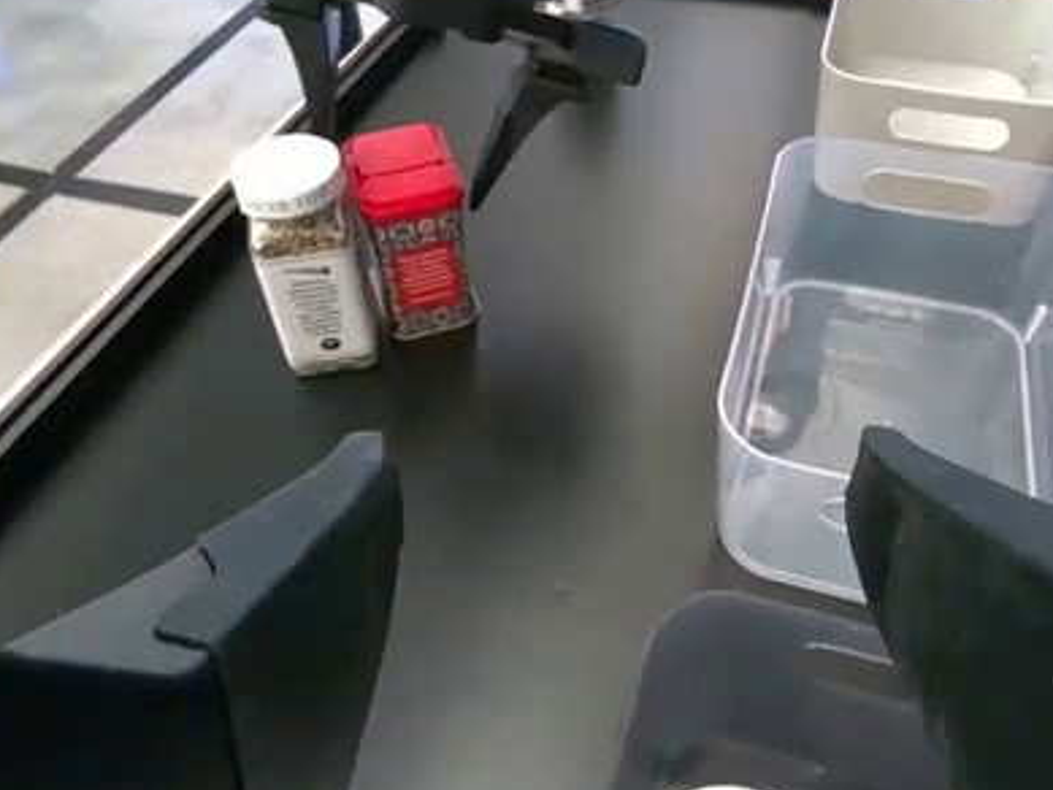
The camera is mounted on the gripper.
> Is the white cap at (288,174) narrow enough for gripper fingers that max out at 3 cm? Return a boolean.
false
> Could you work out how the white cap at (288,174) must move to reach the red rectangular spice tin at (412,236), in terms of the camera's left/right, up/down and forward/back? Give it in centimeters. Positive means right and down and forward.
+4.6, +2.2, +4.2
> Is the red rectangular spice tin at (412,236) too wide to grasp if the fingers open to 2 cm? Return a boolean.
true
